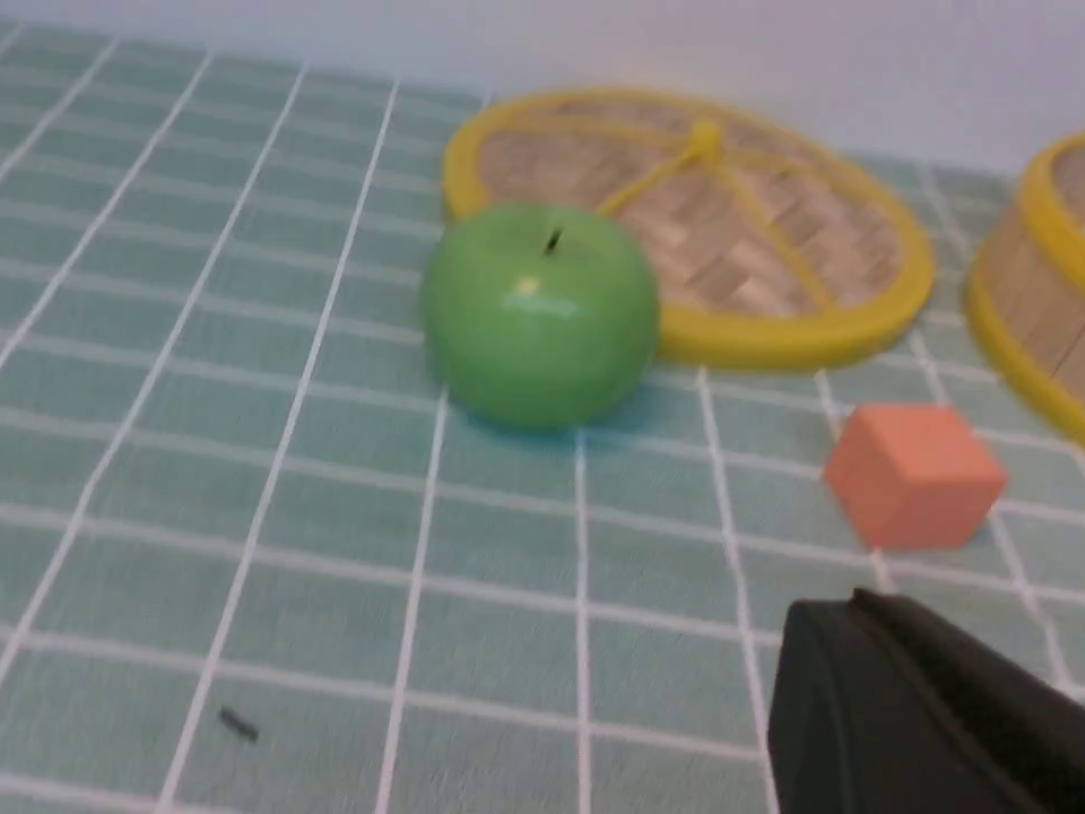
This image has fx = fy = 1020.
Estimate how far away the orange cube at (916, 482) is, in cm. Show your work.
Actual size ≈ 4.7 cm
Edge pixels: (916, 404), (916, 550)
Size in pixels = 550 − 404 = 146 px
Depth = focal length × actual size ÷ size in pixels = 1020 × 4.7 ÷ 146 = 32.8 cm
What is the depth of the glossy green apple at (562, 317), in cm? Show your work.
Actual size ≈ 7.4 cm
Edge pixels: (421, 317), (659, 317)
Size in pixels = 659 − 421 = 238 px
Depth = focal length × actual size ÷ size in pixels = 1020 × 7.4 ÷ 238 = 31.7 cm
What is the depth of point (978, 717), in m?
0.089
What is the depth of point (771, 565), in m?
0.315
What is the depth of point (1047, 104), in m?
0.532
